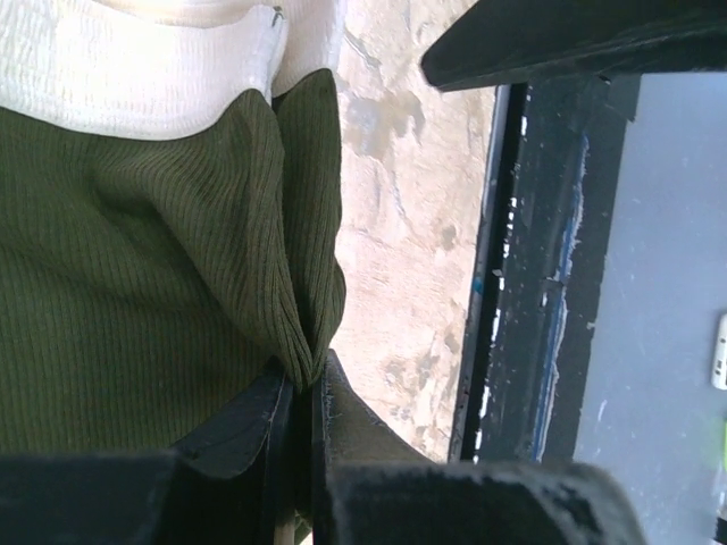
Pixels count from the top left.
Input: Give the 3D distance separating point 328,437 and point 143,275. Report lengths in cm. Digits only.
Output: 9.0
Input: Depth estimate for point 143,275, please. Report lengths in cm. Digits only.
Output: 14.2
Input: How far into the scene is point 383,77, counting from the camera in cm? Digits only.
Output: 21.6
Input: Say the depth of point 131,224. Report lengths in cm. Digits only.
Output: 14.4
